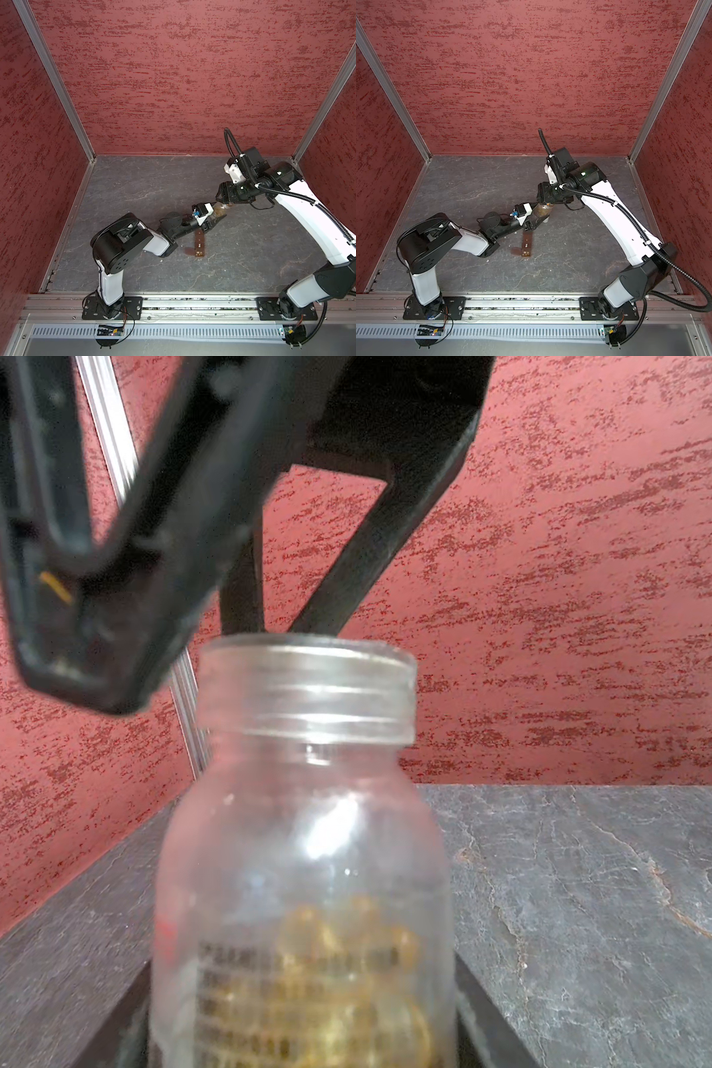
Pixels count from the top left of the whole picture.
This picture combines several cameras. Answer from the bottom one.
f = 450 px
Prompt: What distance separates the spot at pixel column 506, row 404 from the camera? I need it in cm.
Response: 50.4 centimeters or so.

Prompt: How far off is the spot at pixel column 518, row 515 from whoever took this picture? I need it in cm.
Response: It's about 53.4 centimeters away.

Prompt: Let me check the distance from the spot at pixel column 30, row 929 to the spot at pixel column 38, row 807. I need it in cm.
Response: I'd say 13.2 centimeters.

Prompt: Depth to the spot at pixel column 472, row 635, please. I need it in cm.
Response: 59.1 centimeters.

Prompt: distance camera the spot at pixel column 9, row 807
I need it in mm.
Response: That's 469 millimeters.

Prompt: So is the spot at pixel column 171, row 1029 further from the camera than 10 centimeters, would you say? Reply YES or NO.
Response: NO

